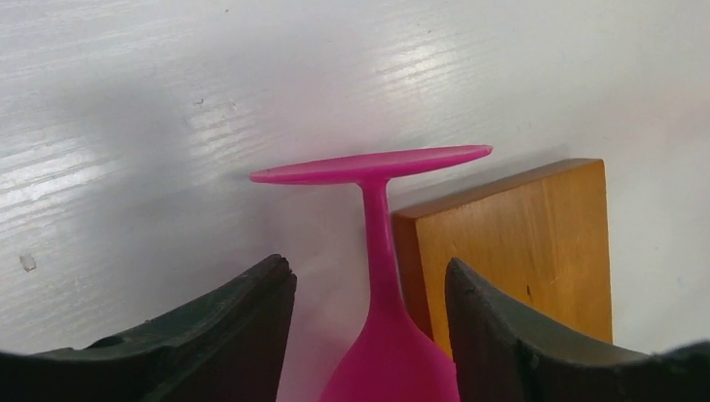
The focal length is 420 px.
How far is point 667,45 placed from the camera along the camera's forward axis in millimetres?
260

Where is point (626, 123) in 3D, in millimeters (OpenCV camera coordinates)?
(167, -48, 250)

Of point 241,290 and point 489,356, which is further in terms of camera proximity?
point 241,290

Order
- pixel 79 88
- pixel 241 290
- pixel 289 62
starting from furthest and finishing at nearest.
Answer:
pixel 289 62, pixel 79 88, pixel 241 290

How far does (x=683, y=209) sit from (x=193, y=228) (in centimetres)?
32.5

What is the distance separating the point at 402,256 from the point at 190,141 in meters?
0.093

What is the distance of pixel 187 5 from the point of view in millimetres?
144

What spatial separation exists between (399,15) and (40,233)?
15.0 centimetres

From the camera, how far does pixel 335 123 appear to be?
0.170 m

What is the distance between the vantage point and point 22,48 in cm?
12.7

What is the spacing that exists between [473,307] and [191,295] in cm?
10.4

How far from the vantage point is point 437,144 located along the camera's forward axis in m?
0.191

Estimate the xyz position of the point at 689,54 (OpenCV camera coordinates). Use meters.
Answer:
(0.225, -0.098, 0.271)

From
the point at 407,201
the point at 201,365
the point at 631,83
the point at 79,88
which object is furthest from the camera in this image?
the point at 631,83

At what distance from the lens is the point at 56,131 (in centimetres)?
13.2

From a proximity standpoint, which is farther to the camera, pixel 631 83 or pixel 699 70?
pixel 699 70

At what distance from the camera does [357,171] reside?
140mm

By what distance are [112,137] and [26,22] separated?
0.037 m

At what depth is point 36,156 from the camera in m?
0.131

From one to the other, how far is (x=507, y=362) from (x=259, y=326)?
0.062m

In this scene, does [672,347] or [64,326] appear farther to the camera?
[672,347]

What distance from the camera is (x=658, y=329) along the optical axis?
0.959ft

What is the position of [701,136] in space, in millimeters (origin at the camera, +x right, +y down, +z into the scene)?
(251, -47, 290)
